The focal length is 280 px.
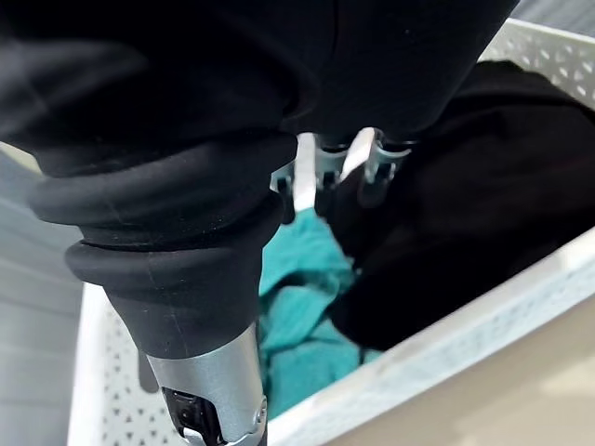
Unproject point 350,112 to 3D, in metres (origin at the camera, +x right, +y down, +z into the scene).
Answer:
(0.016, -0.032, 0.074)

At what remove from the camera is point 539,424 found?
6.86 inches

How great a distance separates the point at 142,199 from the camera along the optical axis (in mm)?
47

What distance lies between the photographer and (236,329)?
0.069 meters

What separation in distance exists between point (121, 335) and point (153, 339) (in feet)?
0.748

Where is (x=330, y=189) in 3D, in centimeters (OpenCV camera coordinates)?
(2.5, -2.9, 17.7)

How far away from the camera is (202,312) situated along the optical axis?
0.062m

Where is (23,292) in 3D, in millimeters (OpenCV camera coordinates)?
(-273, 59, 283)

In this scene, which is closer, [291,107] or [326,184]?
[291,107]

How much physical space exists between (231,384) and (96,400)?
19.9cm

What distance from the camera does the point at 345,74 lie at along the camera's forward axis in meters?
0.061

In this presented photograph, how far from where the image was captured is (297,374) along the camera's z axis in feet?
0.760

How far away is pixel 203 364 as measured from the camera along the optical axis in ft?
0.224

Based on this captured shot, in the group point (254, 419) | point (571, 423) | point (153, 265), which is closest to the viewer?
point (153, 265)

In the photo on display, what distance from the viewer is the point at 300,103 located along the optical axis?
2.43 inches

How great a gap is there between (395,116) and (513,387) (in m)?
0.210

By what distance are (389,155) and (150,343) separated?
123 mm

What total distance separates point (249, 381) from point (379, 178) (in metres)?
0.121

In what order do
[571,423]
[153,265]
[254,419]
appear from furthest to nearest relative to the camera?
[571,423]
[254,419]
[153,265]

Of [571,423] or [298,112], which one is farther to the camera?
[571,423]

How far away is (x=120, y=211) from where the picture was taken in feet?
0.158
